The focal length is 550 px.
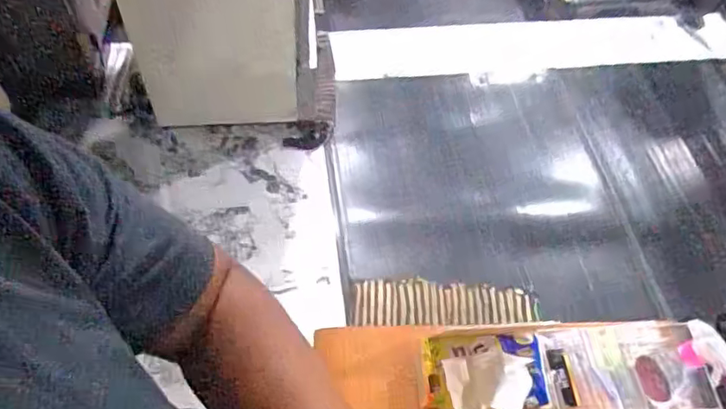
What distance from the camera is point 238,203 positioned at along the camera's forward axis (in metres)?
2.05

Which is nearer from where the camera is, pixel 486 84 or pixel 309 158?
pixel 309 158

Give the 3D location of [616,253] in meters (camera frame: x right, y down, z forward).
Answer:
(0.986, 0.192, 2.188)

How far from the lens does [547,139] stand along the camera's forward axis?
2.50m

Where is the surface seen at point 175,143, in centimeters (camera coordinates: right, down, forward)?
(-74.0, -23.9, 214.4)

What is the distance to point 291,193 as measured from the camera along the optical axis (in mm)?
2103

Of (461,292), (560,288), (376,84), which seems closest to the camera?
(461,292)

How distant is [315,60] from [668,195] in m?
1.52

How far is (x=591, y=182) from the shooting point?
2373 mm

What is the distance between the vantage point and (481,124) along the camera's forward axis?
2.49 metres

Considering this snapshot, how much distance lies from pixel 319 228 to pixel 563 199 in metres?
1.06

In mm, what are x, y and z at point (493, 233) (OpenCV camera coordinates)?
(524, 118, 2236)

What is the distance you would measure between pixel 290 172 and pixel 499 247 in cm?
87.6

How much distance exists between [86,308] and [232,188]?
1.79 m

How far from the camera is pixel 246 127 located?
219.0cm

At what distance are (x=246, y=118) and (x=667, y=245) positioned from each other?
173.4 centimetres

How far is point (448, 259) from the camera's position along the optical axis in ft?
7.04

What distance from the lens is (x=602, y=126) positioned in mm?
2482

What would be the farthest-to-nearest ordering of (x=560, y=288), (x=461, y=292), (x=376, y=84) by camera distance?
(x=376, y=84) → (x=560, y=288) → (x=461, y=292)

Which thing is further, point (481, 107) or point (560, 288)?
point (481, 107)

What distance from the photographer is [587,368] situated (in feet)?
2.99

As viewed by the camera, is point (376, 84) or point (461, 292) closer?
point (461, 292)

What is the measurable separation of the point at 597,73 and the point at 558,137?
377 mm
